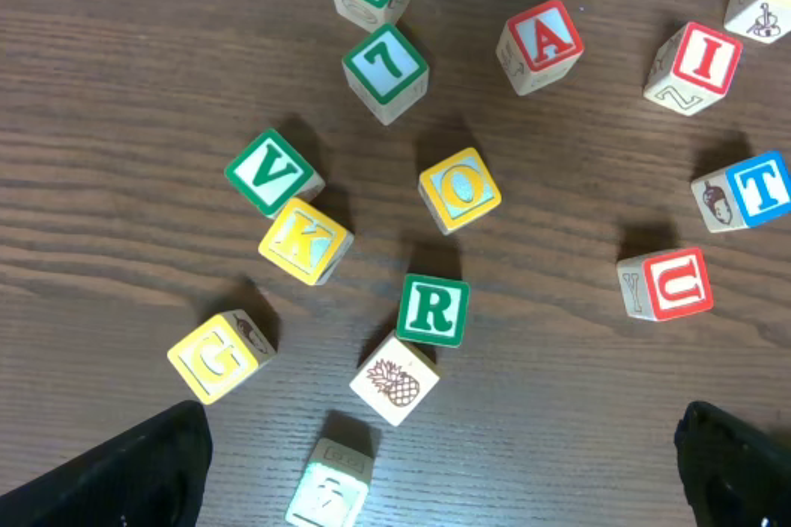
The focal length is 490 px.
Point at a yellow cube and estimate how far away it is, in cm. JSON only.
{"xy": [305, 244], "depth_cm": 21.7}
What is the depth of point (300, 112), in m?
0.249
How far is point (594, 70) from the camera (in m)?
0.260
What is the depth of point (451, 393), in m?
0.249
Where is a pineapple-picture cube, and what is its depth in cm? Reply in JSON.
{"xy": [397, 376], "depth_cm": 21.8}
